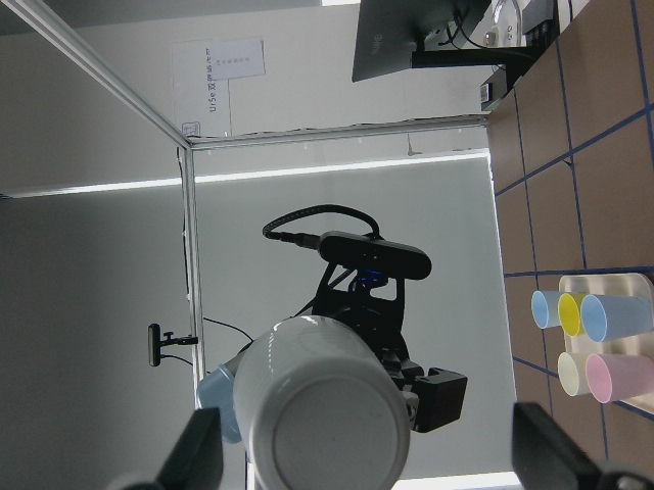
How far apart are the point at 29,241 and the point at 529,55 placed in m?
2.615

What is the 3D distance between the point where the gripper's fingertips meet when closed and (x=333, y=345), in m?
0.063

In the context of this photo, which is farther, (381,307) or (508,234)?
(508,234)

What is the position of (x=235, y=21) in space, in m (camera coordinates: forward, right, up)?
(2.701, -0.532, 1.271)

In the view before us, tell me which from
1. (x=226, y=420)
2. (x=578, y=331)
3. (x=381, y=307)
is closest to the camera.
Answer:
(x=381, y=307)

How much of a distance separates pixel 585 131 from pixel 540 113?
0.663 ft

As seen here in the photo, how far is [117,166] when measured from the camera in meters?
2.600

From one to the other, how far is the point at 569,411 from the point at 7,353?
273.3 cm

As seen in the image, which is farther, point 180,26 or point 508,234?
point 180,26

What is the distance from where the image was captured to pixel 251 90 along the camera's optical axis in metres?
2.665

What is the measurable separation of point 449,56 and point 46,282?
2.394 metres

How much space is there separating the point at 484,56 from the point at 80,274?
7.556 feet

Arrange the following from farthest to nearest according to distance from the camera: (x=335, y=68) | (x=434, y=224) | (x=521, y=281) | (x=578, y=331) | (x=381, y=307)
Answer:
1. (x=335, y=68)
2. (x=434, y=224)
3. (x=521, y=281)
4. (x=578, y=331)
5. (x=381, y=307)

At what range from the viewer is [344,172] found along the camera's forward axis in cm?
251.8

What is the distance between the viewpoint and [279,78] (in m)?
2.662

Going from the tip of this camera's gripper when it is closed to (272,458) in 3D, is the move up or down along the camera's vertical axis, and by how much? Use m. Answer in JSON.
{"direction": "down", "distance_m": 0.028}

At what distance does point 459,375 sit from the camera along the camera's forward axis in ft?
0.984

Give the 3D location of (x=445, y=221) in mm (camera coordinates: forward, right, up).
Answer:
(2470, 602, 125)

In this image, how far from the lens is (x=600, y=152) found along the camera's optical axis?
845 mm

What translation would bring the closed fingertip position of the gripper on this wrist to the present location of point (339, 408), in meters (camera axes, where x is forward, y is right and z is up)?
(0.033, -0.007, -0.009)

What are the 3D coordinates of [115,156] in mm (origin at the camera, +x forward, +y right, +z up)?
(2605, -1169, 486)

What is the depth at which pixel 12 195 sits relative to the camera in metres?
2.624

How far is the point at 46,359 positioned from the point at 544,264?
2.535 m

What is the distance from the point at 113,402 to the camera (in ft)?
8.187

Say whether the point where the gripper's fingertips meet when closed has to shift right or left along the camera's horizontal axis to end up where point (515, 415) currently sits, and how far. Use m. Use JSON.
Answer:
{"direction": "right", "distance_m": 0.044}

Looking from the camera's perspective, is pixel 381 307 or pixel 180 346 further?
pixel 180 346

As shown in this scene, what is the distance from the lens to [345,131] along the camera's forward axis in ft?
4.791
